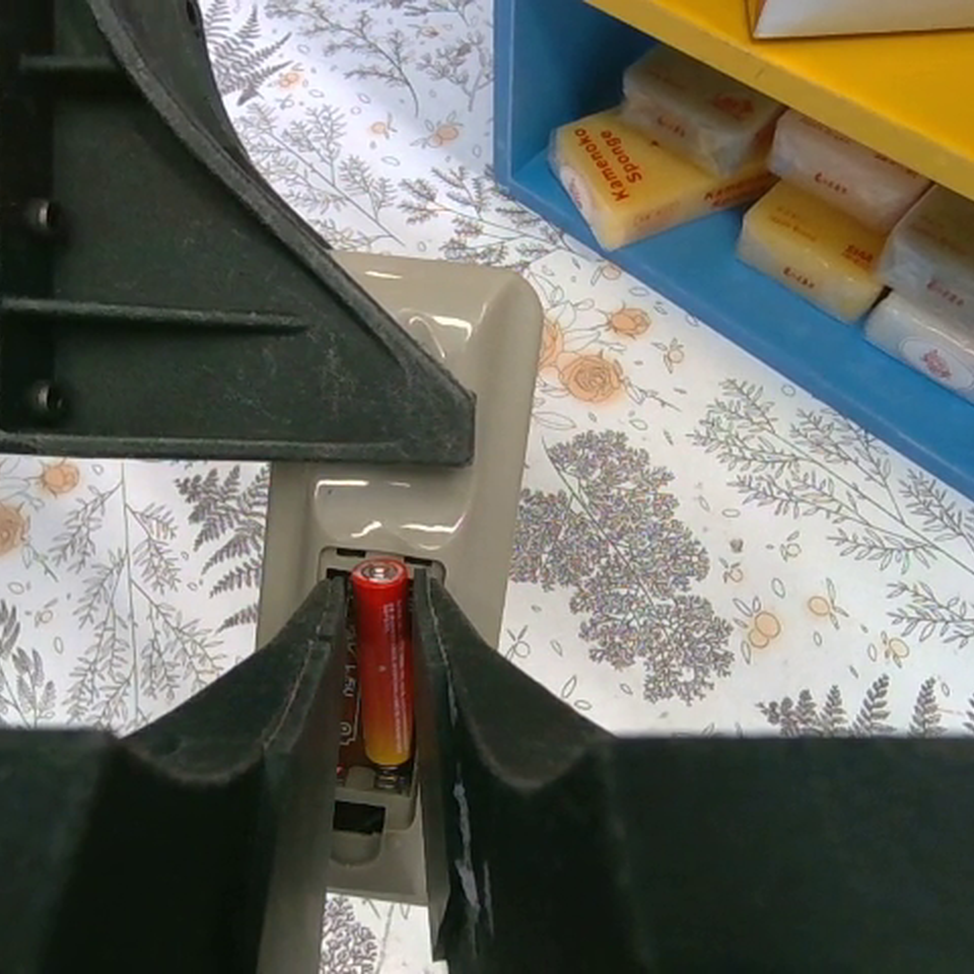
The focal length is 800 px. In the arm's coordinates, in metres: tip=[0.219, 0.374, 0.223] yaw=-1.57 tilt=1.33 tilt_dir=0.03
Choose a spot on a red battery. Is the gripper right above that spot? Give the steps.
Red battery: at (378, 579)
Where the gripper would land: (378, 598)
Gap right in the picture ≈ 0.001 m
Gap up in the picture ≈ 0.000 m
Picture right, in the arm's axes = (cos(yaw), sin(yaw)) = (cos(-1.57), sin(-1.57)) = (0.001, -1.000)
Picture up, in the arm's axes = (-sin(yaw), cos(yaw)) = (1.000, 0.001)
Move = gap right × picture right + gap up × picture up = 0.001 × (0.001, -1.000) + 0.000 × (1.000, 0.001) = (0.000, -0.001) m
Goal = tip + move = (0.219, 0.374) + (0.000, -0.001) = (0.219, 0.373) m
Distance to move = √(0.000² + (-0.001)²) = 0.001 m
Lined up (within 0.02 m)? 0.001 < 0.02, so yes
